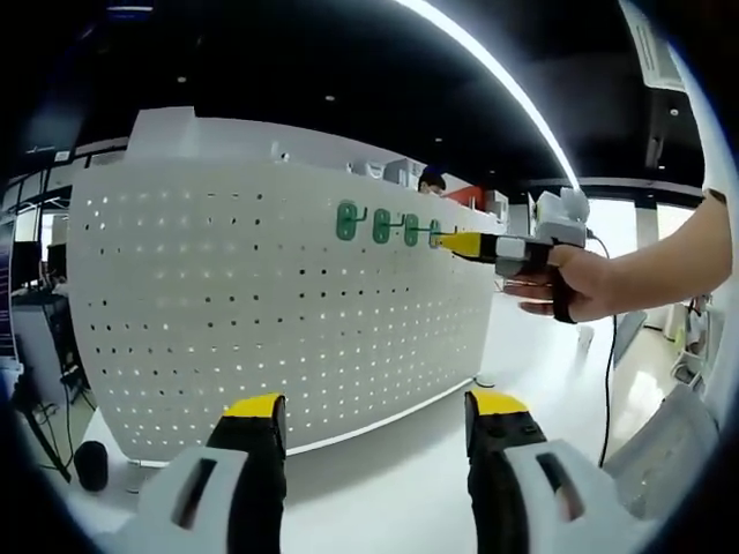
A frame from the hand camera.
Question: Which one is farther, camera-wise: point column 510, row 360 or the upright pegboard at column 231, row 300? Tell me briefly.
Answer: Point column 510, row 360 is the more distant one.

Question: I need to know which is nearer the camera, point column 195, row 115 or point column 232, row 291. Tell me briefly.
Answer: That would be point column 232, row 291.

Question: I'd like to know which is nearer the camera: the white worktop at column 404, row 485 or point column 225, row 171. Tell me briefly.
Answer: Looks like point column 225, row 171.

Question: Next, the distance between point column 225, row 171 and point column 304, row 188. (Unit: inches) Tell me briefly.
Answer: 3.5 inches

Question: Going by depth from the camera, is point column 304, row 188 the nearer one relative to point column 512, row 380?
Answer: yes

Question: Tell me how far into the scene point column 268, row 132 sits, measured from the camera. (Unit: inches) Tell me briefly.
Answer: Roughly 89.1 inches.

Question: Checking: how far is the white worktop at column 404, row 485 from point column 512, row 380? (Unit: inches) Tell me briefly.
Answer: The distance is about 15.8 inches.

